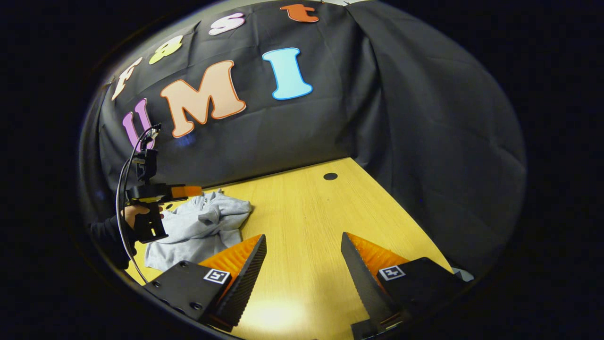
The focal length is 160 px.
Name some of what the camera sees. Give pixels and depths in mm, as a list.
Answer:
- garment (203,226): 377 mm

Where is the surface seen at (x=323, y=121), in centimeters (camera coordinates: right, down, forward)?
(8.7, -25.1, 60.1)

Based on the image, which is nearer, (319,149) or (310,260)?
(310,260)

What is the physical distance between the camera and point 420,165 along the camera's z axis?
54.4cm

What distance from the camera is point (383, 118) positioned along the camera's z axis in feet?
2.043

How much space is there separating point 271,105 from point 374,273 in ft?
2.121

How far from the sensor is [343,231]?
1.081 ft

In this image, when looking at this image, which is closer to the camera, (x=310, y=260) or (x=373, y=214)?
(x=310, y=260)

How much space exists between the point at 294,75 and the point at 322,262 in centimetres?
72.0

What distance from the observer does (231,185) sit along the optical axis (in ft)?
2.261

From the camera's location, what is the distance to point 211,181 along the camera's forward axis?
665 mm

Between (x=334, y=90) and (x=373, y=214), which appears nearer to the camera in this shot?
(x=373, y=214)

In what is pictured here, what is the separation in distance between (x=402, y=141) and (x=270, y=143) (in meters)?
0.617

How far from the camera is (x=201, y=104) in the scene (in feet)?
1.546

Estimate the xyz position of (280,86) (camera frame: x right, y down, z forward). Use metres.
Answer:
(-0.092, -0.406, 0.522)

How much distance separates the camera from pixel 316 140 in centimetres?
63.9

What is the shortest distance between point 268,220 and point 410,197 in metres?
0.721

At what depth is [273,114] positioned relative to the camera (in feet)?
1.873
